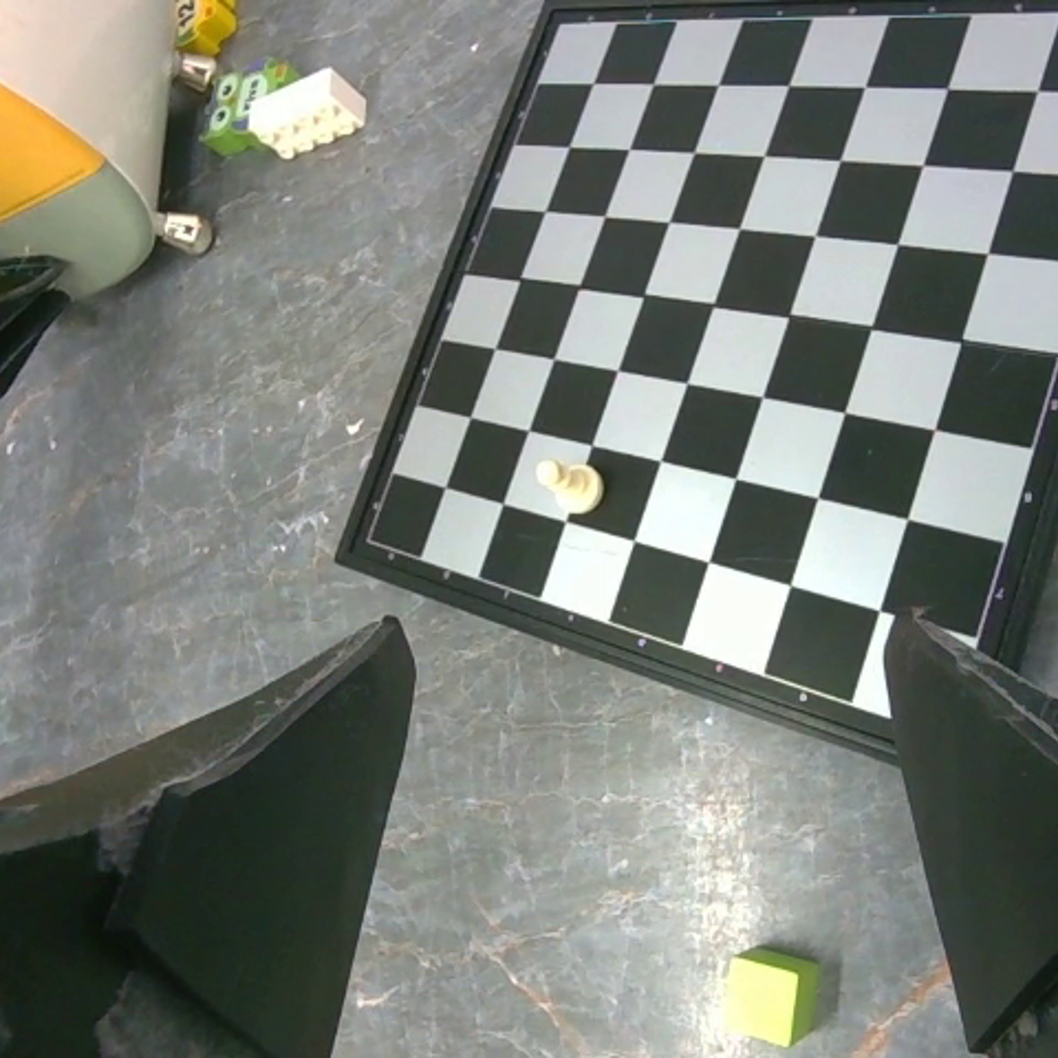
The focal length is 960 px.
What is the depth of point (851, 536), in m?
0.359
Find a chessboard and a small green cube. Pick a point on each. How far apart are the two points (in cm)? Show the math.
Chessboard: at (774, 314), depth ≈ 39.5 cm
Small green cube: at (768, 975), depth ≈ 33.0 cm
Difference in the image plane ≈ 24.5 cm
Depth difference = 39.5 - 33.0 = 6.5 cm
Straight-line distance = sqrt(difference in the image plane^2 + depth difference^2) = sqrt(24.5^2 + 6.5^2) = 25.3 cm
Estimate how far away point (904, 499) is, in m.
0.353
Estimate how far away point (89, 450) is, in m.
0.613
